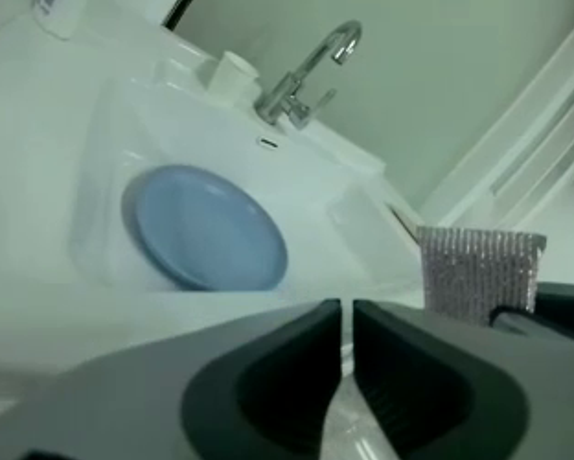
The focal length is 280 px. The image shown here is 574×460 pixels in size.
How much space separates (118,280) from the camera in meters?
0.301

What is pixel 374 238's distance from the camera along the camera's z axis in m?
0.650

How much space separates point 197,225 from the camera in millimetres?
434

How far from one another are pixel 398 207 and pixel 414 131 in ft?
1.650

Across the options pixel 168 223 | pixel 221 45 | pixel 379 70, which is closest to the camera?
pixel 168 223

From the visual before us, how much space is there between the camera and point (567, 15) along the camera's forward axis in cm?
73.9

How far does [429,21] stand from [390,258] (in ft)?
2.532

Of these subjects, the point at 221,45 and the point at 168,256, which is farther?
the point at 221,45

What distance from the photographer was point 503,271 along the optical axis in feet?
0.504

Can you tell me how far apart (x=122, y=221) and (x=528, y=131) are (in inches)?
72.68

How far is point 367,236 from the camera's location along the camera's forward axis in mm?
662

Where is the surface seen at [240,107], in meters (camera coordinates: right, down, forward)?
(-0.096, -0.228, 0.499)

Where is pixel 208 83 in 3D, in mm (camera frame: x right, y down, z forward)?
(-147, -248, 446)

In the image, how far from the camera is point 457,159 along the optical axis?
1357 millimetres

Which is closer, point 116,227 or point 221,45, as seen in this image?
point 116,227

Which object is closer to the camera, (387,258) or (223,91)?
(223,91)

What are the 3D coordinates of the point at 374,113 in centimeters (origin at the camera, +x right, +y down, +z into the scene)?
(30.4, -41.3, 89.0)

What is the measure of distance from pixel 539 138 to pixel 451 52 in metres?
1.835

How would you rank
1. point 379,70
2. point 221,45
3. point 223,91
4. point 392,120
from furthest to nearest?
1. point 392,120
2. point 379,70
3. point 221,45
4. point 223,91

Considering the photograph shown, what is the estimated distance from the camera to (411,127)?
1.016 meters

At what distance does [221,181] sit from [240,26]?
0.380m

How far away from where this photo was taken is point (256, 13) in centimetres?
53.1

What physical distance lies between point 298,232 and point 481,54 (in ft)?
3.536
